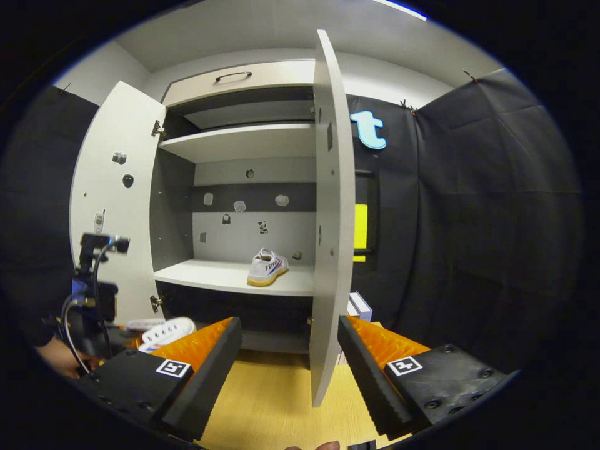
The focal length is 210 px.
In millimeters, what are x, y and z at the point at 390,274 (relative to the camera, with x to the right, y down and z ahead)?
(503, 306, 1004)

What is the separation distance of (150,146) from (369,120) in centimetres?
108.5

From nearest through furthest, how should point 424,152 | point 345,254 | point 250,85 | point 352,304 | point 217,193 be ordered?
point 345,254
point 250,85
point 352,304
point 217,193
point 424,152

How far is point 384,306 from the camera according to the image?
1.017 m

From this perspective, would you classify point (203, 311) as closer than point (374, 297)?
Yes

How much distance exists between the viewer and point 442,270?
2.634ft

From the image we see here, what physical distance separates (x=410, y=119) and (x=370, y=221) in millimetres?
847

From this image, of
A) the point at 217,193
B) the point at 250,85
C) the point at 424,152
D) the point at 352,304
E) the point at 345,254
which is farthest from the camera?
the point at 424,152

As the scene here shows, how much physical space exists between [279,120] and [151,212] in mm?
582

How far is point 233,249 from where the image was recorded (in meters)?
0.744

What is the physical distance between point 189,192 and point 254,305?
0.580 m

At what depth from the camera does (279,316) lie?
2.177 feet

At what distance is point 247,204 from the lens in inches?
29.14

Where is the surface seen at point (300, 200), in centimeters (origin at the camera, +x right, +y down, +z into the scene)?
(0.4, -10.4, 74.4)

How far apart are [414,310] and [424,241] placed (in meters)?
0.456

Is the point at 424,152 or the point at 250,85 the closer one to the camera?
the point at 250,85

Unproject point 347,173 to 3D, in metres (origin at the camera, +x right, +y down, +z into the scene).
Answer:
(0.049, -0.059, 0.193)

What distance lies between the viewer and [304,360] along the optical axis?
0.541 m

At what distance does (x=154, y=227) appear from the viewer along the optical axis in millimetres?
481

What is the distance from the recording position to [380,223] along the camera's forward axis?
38.50 inches

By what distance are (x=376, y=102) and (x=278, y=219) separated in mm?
1075

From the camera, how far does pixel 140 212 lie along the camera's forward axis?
0.414 meters
